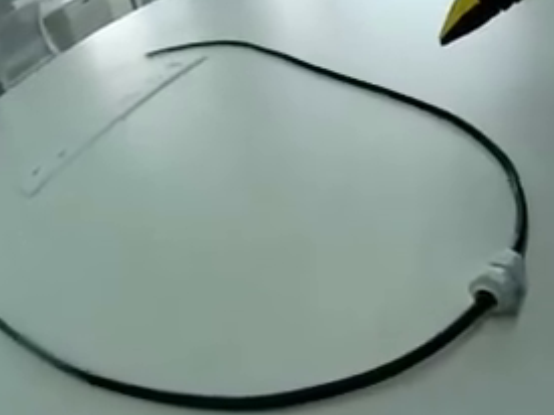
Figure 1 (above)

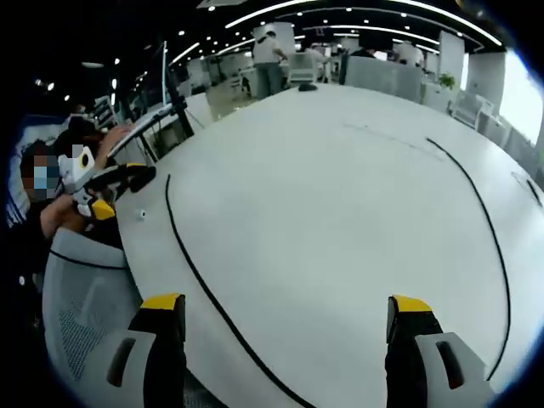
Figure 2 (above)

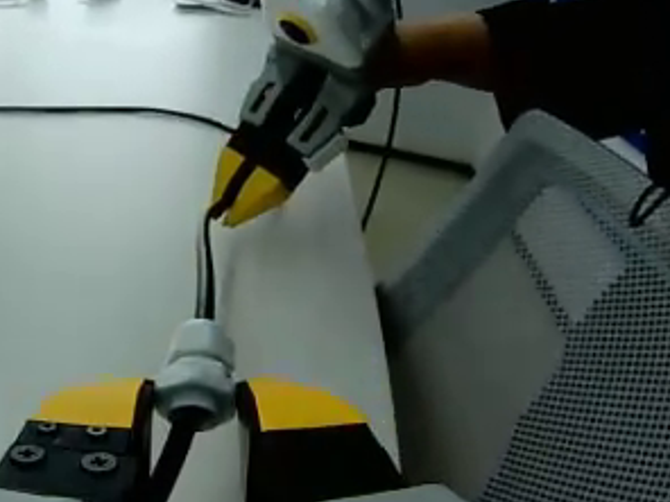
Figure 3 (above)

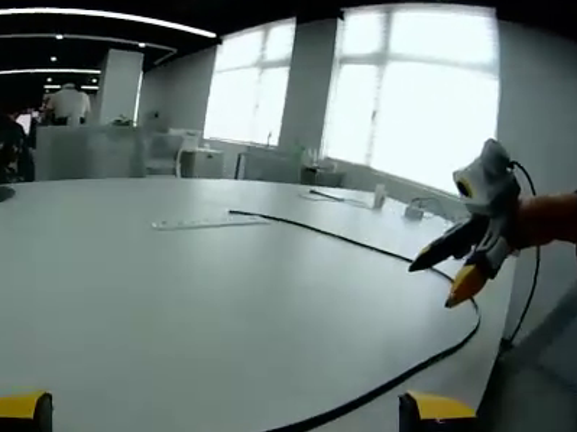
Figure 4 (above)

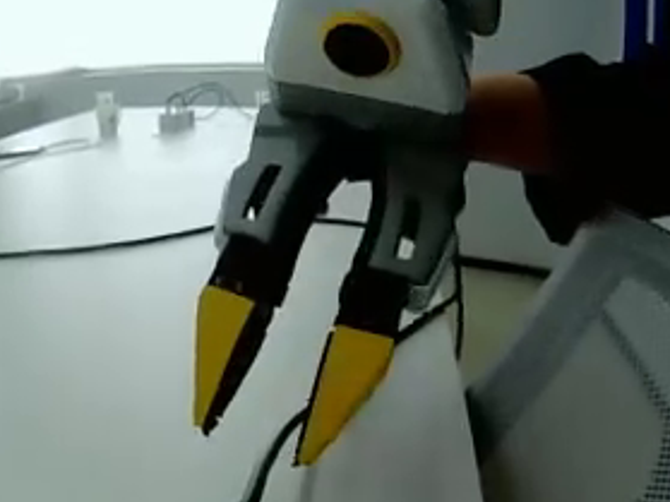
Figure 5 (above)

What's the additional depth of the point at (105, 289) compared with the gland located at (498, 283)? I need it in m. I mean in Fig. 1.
0.084
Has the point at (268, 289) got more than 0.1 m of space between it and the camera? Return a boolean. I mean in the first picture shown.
True
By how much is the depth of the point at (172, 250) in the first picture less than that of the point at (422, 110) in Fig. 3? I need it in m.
2.173
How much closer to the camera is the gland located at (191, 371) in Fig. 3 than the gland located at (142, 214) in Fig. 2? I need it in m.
0.202
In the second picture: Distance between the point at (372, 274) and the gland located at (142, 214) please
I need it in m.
0.431
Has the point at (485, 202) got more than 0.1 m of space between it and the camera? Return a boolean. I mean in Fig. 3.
True
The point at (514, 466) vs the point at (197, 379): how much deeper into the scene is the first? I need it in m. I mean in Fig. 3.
0.096
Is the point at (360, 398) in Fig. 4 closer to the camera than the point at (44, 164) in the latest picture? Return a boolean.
True
